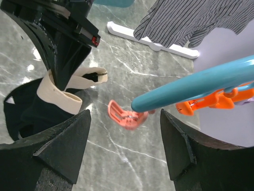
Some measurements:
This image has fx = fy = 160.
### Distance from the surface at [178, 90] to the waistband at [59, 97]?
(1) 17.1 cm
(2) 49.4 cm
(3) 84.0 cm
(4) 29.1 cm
1

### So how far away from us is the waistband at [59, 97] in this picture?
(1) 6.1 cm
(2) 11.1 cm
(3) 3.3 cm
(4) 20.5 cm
4

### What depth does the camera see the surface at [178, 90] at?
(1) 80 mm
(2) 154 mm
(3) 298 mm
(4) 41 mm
1

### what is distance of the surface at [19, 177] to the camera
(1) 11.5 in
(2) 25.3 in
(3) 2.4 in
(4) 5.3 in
3

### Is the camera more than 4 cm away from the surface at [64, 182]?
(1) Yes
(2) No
1

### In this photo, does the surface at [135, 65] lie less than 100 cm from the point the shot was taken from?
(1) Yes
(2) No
1

